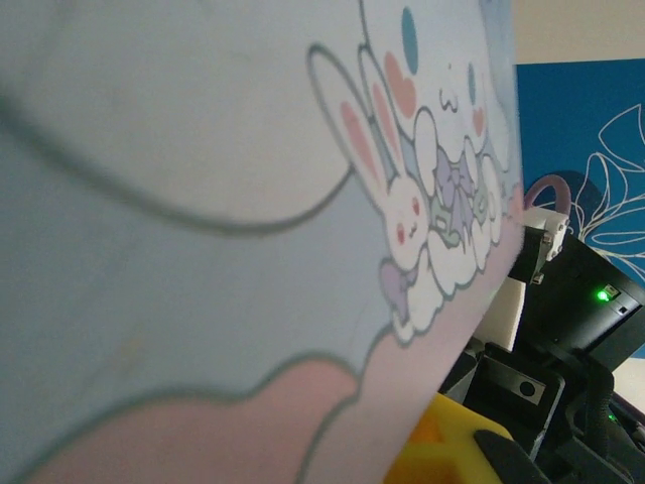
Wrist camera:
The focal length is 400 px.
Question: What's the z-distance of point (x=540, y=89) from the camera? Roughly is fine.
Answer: Around 57 cm

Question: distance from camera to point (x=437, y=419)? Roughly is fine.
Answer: Around 7 cm

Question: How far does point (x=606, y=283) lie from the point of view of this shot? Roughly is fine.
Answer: Around 21 cm

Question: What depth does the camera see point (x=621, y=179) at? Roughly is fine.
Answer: Around 55 cm

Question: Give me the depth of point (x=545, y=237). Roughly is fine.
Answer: Around 16 cm

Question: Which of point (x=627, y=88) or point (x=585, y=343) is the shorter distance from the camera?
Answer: Point (x=585, y=343)

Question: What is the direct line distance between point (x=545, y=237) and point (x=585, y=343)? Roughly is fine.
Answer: Around 10 cm

